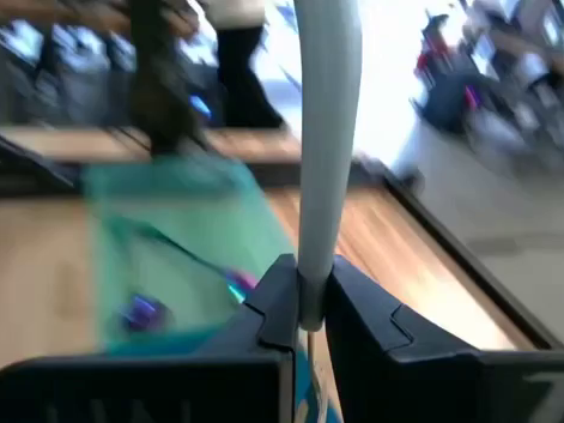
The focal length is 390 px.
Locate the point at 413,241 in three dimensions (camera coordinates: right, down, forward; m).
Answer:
(0.192, 0.044, 0.569)

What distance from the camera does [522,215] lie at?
8.265 feet

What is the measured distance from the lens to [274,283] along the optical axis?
85 mm

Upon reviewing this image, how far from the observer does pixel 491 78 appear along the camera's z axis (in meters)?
3.236

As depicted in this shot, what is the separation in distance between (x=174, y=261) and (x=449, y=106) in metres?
3.373

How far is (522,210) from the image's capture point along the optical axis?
8.416 feet

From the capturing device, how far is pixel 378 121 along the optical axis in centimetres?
334.1

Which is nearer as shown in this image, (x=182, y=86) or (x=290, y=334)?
(x=290, y=334)

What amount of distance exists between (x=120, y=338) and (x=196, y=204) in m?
0.223

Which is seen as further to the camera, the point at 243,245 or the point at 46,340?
the point at 243,245

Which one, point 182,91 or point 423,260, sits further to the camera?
point 423,260

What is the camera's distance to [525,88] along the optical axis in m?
3.067

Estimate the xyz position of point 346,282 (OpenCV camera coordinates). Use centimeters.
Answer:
(1.4, 1.6, 8.6)

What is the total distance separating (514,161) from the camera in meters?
3.193

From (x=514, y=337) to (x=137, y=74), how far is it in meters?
0.523

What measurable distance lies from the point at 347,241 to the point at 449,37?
3.871m

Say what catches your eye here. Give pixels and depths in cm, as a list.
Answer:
- pale spoon handle (325,139): 6.5 cm

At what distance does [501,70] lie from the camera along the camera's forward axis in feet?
10.776
